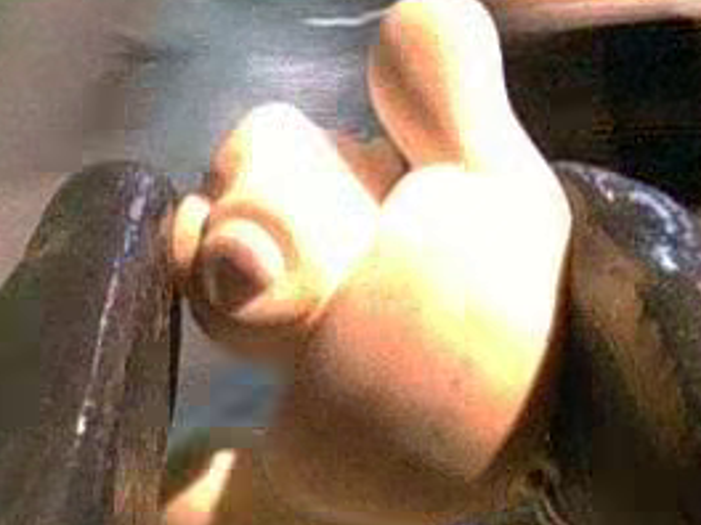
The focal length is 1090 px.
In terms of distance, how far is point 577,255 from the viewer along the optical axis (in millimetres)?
88

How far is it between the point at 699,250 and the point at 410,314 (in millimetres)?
22

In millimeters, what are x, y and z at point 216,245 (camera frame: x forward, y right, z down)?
(89, -11, -1)

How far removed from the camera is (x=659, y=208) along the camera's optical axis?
0.291ft

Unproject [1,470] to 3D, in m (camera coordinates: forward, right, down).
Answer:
(0.061, -0.020, 0.012)

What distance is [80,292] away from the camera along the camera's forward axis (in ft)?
0.241

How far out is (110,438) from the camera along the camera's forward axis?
0.218 feet

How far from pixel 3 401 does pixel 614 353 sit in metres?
0.042

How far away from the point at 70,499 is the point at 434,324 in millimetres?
33

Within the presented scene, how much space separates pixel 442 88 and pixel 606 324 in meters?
0.025

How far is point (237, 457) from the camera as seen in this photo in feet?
0.326

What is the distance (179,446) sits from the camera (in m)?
0.107

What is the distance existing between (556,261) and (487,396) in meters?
0.012

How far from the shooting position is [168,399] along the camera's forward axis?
0.300 ft

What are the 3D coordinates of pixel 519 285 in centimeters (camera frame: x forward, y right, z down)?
(8.6, 1.3, 0.2)

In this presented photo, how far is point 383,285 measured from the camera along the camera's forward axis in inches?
3.41

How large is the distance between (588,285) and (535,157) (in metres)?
0.015

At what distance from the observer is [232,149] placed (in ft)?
0.323
